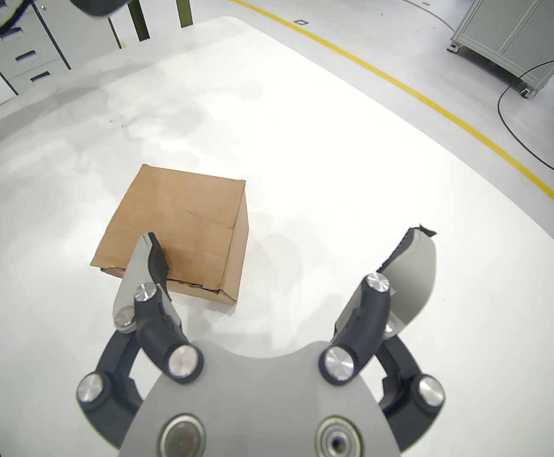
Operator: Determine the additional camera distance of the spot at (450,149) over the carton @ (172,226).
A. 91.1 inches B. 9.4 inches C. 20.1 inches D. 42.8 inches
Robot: D.
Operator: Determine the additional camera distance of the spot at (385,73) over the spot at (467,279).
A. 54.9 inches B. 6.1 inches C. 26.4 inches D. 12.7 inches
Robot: A.
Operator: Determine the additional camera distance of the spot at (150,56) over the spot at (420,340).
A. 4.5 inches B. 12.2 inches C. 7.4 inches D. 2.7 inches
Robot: C.
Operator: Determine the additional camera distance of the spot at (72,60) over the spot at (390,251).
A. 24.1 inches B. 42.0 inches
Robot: B.
